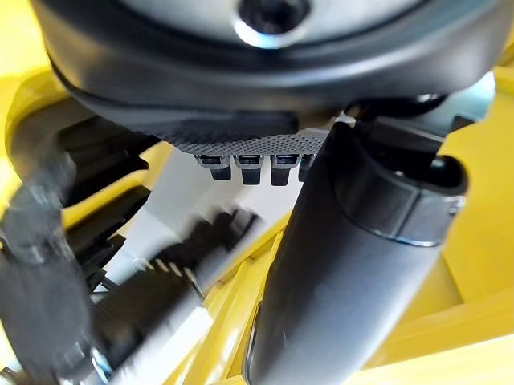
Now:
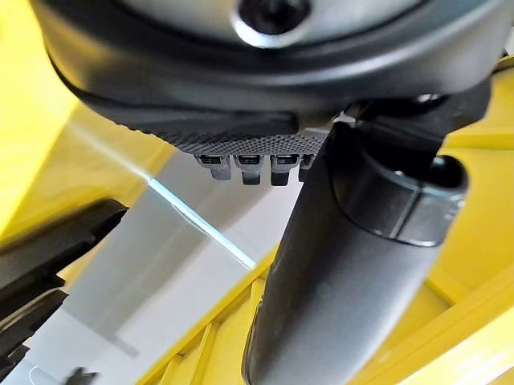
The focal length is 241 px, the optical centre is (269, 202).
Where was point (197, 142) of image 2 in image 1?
on the gripper
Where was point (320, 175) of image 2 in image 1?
on the gripper
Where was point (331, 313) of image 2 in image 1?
moved
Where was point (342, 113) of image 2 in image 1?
on the gripper
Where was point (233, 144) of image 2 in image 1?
on the gripper
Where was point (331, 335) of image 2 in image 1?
moved
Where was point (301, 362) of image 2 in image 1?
moved
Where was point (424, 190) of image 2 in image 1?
on the gripper
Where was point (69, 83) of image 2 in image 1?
on the gripper
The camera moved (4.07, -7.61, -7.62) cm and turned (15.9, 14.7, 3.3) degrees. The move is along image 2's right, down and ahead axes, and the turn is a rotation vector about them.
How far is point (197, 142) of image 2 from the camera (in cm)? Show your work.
Match in image 1: it moves with the camera, so can't triangulate
Depth by eye ≈ 8.7 cm
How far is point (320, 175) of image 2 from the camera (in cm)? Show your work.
Match in image 1: it moves with the camera, so can't triangulate
Depth by eye ≈ 6.2 cm
